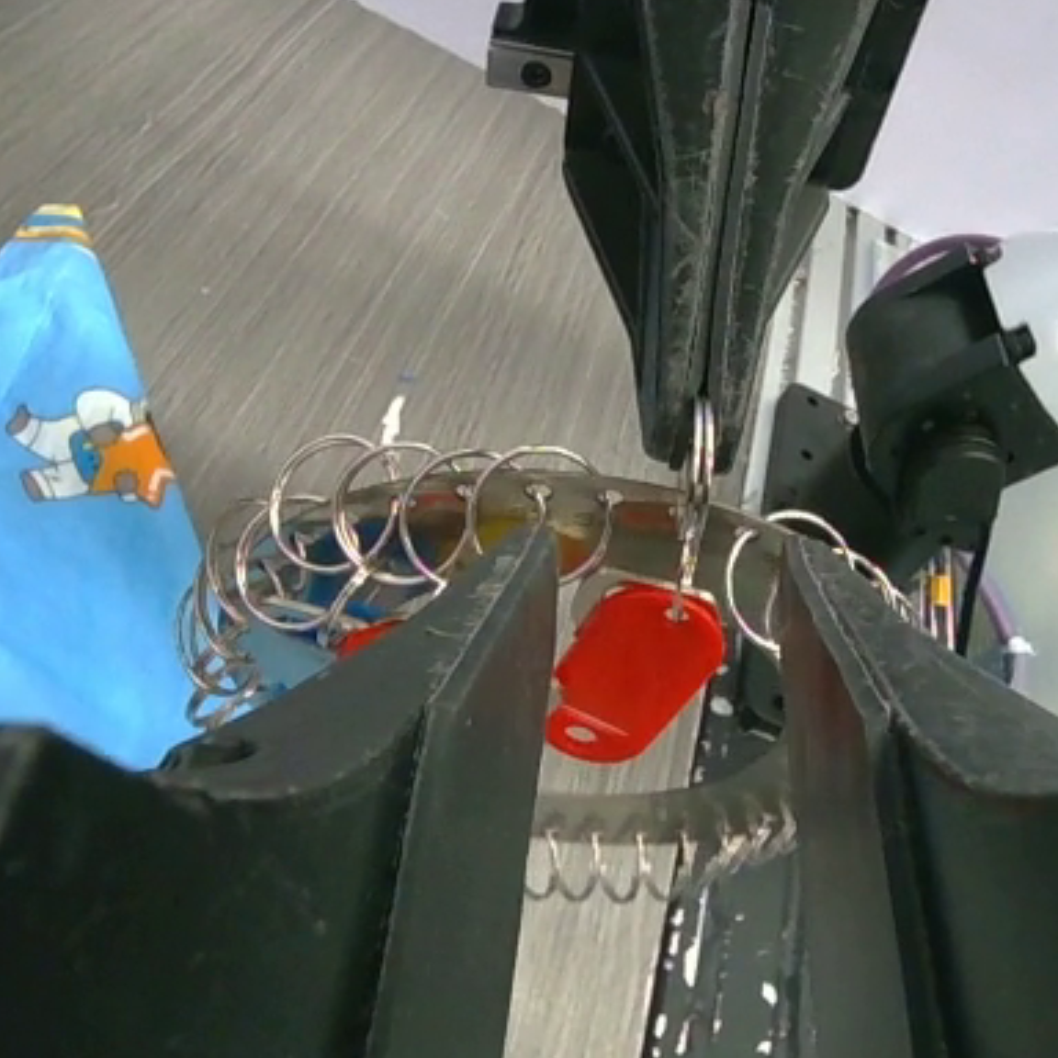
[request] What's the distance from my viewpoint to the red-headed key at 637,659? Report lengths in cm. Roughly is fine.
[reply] 17 cm
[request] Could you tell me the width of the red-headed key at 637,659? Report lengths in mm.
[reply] 22 mm
